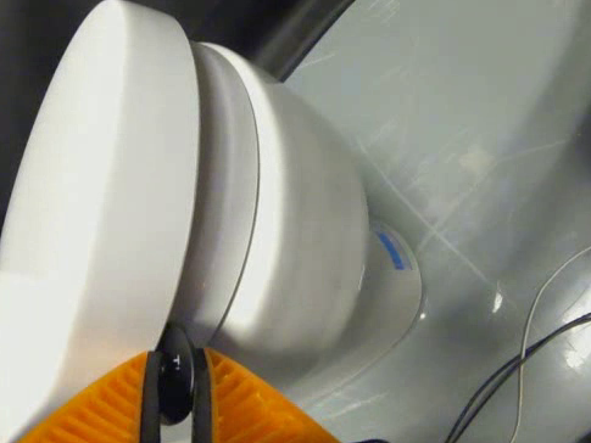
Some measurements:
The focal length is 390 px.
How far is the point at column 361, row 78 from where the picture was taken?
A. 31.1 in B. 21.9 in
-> A. 31.1 in
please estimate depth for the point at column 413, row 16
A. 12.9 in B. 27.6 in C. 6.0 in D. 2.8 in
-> B. 27.6 in
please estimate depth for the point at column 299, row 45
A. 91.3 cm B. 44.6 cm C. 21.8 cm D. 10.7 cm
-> A. 91.3 cm
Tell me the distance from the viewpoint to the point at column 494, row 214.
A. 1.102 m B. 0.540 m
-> B. 0.540 m
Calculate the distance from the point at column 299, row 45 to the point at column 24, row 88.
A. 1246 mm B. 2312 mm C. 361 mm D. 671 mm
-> D. 671 mm
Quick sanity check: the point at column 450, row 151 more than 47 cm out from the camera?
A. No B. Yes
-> B. Yes
